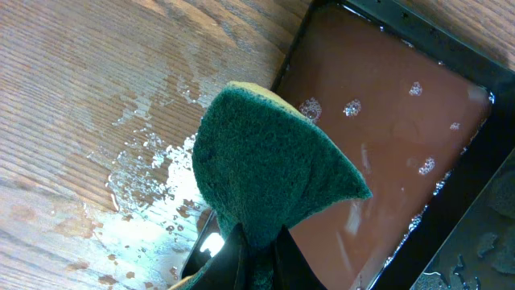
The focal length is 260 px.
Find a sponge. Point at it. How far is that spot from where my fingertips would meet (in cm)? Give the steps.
Where the fingertips would meet: pixel (256, 237), depth ~ 9.5 cm
Sponge: pixel (274, 170), depth ~ 8.7 cm
Forward = object depth - fingertip depth = 8.7 - 9.5 = -0.8 cm
Right of the fingertips ~ 0.6 cm
Down from the fingertips ~ -2.5 cm
Total distance = sqrt(forward**2 + right**2 + down**2) = sqrt((-0.8)**2 + 0.6**2 + (-2.5)**2) = 2.7 cm
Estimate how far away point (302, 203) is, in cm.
9.0
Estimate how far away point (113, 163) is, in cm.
23.3
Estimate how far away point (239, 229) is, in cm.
8.6
